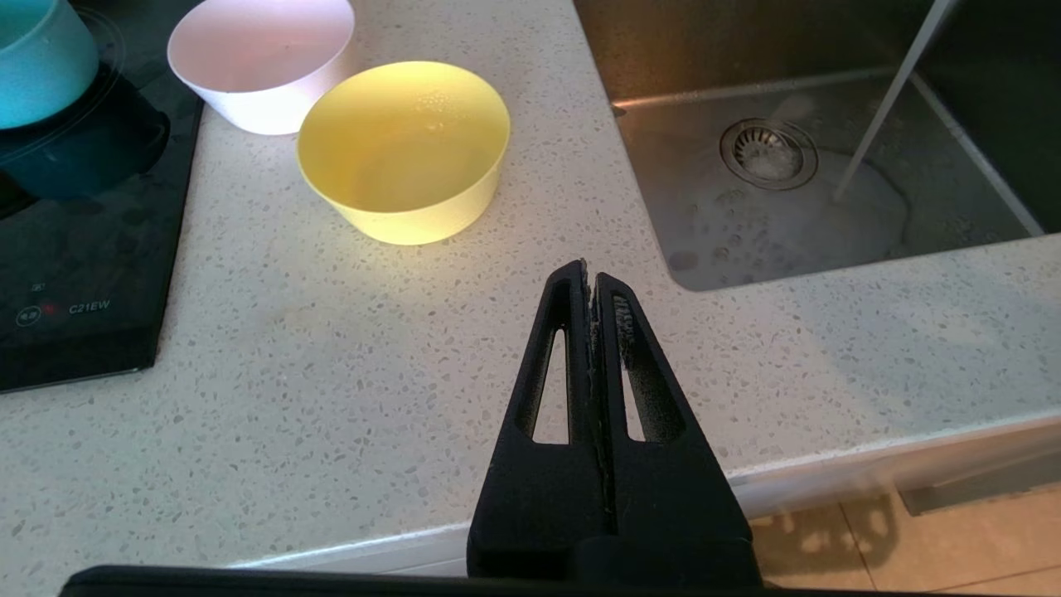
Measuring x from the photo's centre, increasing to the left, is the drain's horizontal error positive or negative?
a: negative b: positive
a

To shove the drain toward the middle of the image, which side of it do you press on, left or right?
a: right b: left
a

